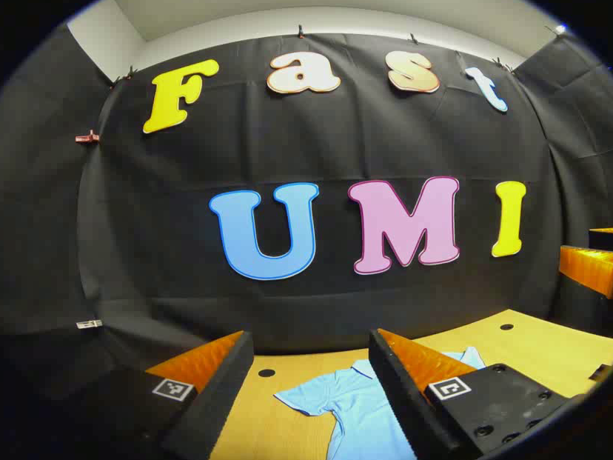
> Out of the spot at pixel (189, 382) and the spot at pixel (463, 213), which one is the farther away? Tell me briefly.
The spot at pixel (463, 213), it's more distant.
> Please report the distance between the lens and the spot at pixel (149, 112). Roughly is fine. Tell me briefly.
About 57 cm from the camera.
> What distance separates the spot at pixel (337, 192) from the camera? Roughly is fine. Tell me briefly.
Close to 63 cm.
> distance camera the spot at pixel (352, 194)
Roughly is fine. Tell me briefly.
It's about 63 cm away.
> Camera-to-spot at pixel (194, 219) range? Roughly is fine. Tell me briefly.
Around 62 cm.
> Tell me the distance from the camera to the spot at pixel (215, 259). Roughly is fine. Tell me briefly.
About 64 cm.
